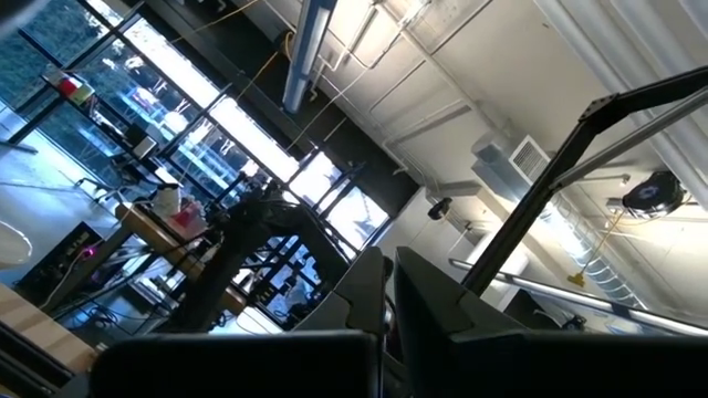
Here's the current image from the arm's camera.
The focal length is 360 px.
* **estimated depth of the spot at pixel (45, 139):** 368 cm
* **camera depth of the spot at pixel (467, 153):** 406 cm
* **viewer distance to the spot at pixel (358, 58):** 394 cm
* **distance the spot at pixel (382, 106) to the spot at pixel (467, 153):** 123 cm
